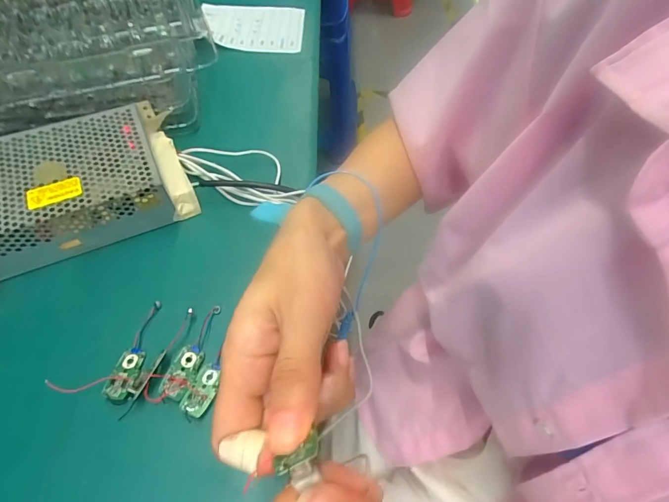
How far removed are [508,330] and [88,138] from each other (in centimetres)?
36.6

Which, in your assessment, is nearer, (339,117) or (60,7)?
(60,7)

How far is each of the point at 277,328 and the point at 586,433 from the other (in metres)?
0.171

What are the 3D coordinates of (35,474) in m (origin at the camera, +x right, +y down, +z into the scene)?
(-0.199, 0.149, 0.257)

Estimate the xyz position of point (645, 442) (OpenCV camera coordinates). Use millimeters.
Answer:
(146, 90, 182)

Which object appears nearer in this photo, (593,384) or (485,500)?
(593,384)

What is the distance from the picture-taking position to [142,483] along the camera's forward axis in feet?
0.846

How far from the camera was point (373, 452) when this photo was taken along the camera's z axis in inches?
16.66

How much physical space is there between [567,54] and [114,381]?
34.0 centimetres

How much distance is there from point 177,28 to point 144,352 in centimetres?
33.7

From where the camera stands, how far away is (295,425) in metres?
0.151

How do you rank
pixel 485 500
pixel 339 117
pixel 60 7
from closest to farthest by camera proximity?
pixel 485 500 < pixel 60 7 < pixel 339 117

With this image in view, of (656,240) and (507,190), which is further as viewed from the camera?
(507,190)

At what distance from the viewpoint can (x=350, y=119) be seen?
143.0cm

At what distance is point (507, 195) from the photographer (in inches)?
9.14

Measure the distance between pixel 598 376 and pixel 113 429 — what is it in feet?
0.996

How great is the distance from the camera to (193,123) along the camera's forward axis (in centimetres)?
40.4

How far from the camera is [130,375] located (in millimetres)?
282

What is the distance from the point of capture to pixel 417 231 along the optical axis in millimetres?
487

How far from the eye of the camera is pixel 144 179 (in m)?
0.318

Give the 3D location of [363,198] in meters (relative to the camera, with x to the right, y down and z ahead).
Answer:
(0.021, -0.037, 0.273)

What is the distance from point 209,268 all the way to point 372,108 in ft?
4.245

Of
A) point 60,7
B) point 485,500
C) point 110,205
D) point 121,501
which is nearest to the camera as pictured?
point 121,501
